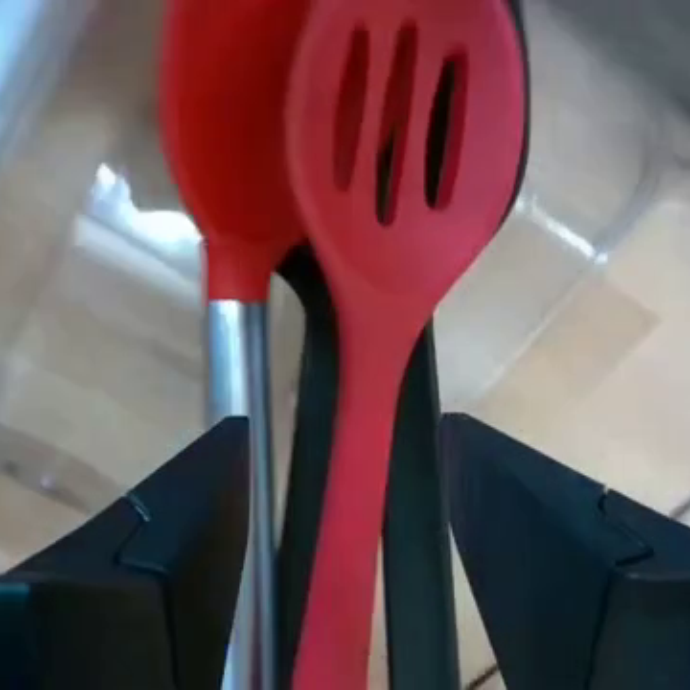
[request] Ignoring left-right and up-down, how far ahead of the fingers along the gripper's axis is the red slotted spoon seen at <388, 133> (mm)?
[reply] around 64 mm
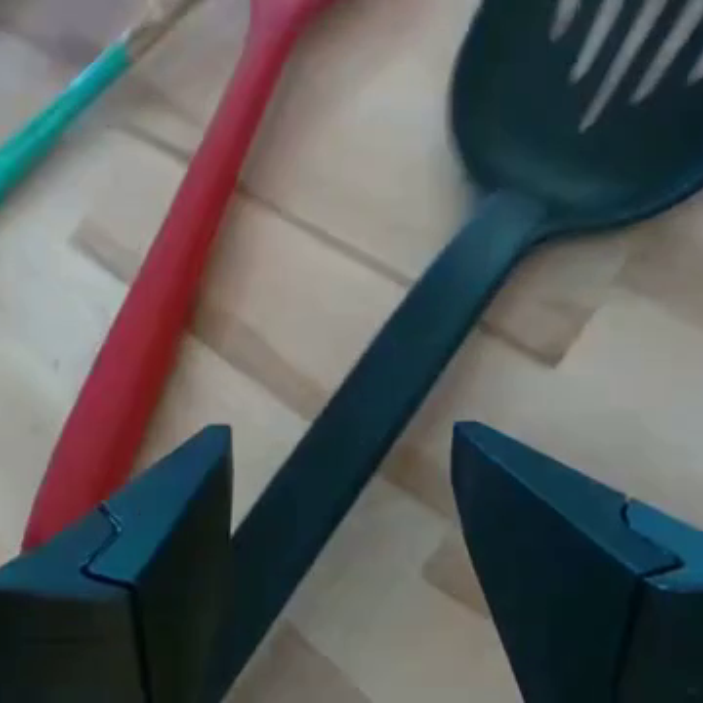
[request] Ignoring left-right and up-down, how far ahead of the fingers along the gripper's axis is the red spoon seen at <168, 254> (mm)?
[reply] around 85 mm
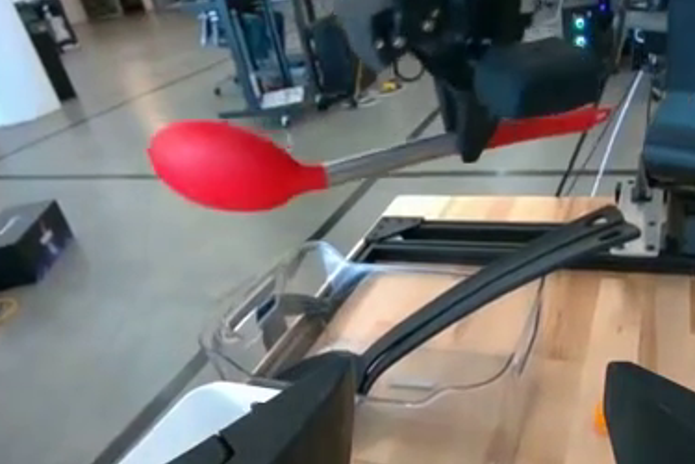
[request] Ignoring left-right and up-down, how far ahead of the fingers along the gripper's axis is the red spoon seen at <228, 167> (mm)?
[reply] around 260 mm
